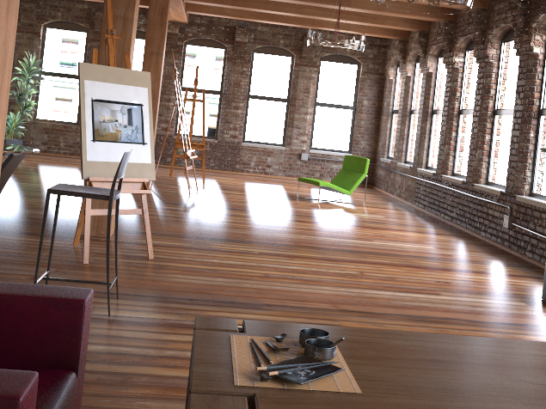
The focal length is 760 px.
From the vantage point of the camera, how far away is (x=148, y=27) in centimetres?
1134

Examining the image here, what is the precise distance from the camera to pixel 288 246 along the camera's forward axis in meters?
7.87

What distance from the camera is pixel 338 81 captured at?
16.7 metres

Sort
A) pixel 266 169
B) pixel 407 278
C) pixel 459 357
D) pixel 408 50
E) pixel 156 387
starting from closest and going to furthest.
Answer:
1. pixel 459 357
2. pixel 156 387
3. pixel 407 278
4. pixel 408 50
5. pixel 266 169

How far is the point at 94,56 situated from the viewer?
247 inches

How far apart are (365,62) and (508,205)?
799 cm

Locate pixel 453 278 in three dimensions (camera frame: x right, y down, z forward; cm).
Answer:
(165, 68, 701)

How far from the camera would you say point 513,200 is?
356 inches

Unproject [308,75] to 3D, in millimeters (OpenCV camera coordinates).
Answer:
(767, -2819, 16430)

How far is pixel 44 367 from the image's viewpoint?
2690mm

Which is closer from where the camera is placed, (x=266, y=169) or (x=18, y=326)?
(x=18, y=326)

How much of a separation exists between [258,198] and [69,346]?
950 centimetres

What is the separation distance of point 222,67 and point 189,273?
10.9 meters

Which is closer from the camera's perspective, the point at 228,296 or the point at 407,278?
the point at 228,296

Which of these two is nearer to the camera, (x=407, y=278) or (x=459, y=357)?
(x=459, y=357)

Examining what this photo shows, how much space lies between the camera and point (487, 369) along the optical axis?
2.49 metres

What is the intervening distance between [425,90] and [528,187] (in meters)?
4.70

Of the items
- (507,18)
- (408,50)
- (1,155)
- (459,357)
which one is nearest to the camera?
(459,357)

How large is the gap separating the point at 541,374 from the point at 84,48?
1502 cm

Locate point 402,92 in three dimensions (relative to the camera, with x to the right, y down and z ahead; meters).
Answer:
(2.57, -2.21, 14.83)

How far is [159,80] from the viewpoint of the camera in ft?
37.6

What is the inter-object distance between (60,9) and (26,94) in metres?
1.92

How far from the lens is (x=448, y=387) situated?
2.28m
